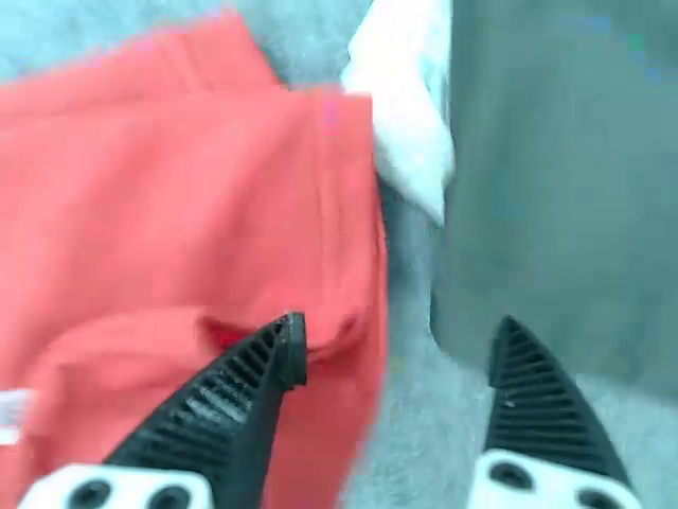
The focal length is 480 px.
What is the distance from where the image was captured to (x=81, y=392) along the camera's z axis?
16.5cm

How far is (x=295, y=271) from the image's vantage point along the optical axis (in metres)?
0.186

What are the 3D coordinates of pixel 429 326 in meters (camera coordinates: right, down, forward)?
(0.045, 0.033, 0.211)

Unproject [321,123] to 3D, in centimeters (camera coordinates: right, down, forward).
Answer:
(-0.2, -4.8, 18.1)

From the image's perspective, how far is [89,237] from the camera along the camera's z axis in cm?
16.8

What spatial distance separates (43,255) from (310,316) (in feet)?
0.311

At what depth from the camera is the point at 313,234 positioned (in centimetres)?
18.5

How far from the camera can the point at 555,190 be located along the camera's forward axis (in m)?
0.197

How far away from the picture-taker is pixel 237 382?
0.098 metres

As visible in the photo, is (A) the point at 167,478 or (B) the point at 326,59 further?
(B) the point at 326,59

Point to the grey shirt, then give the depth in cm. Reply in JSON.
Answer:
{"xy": [561, 159], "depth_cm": 19.6}

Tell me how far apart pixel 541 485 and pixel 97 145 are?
0.164m

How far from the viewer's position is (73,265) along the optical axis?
6.53 inches

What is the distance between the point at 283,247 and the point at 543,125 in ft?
0.380

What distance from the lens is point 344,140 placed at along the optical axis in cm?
18.2

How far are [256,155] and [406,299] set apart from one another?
0.087 m

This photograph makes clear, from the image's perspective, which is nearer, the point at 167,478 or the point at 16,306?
the point at 167,478

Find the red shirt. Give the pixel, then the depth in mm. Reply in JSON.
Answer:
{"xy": [159, 211], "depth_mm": 174}

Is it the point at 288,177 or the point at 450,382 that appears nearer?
the point at 288,177
